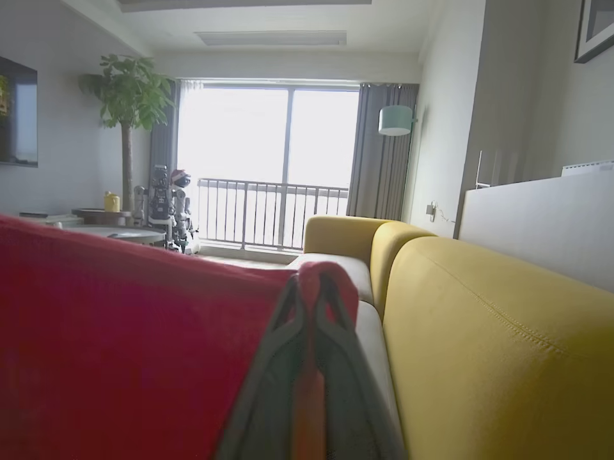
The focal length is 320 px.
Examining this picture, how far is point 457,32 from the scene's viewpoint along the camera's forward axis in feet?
6.35

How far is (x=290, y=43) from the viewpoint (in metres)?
3.38

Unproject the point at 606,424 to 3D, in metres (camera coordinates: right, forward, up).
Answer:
(0.302, 0.289, -0.195)

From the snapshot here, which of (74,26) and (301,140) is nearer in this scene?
(74,26)

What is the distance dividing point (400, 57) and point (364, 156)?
1031 mm

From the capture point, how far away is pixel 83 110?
2.97 metres

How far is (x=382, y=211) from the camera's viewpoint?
11.600 feet

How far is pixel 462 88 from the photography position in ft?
5.64

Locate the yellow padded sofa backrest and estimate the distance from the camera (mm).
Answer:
(504, 331), 417 mm

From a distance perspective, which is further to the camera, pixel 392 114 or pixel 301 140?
pixel 301 140

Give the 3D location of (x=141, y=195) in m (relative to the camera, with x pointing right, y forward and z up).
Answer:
(-1.453, 2.800, 0.303)

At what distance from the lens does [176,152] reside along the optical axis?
12.934 feet

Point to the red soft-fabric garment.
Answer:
(55, 331)

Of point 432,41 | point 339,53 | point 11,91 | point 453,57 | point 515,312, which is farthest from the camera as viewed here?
point 339,53

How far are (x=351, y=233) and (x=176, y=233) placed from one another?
1.58 meters

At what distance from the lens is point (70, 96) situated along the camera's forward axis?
2.83 meters

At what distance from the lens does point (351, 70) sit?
3.45 m

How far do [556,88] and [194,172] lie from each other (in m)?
3.71

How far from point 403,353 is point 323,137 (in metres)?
3.21
